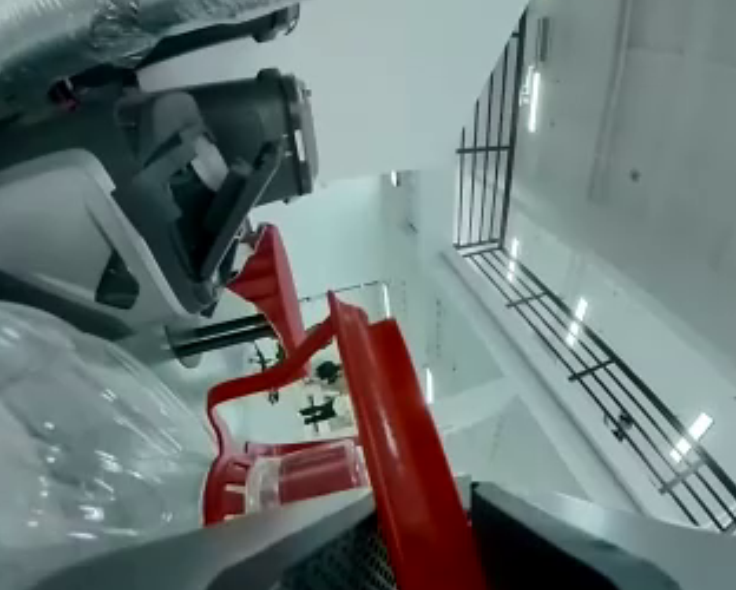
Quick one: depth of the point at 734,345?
The point at 734,345 sits about 2.78 meters away.

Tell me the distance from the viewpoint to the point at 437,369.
Close to 5.71 meters.

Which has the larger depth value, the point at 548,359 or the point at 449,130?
The point at 548,359 is the farther one.

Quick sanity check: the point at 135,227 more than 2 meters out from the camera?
no

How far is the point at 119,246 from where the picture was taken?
0.74 meters, roughly.

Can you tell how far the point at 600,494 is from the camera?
Roughly 1.99 meters.

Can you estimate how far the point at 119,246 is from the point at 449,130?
They're about 2.23 meters apart.

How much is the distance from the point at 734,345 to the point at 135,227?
About 5.19 meters apart.

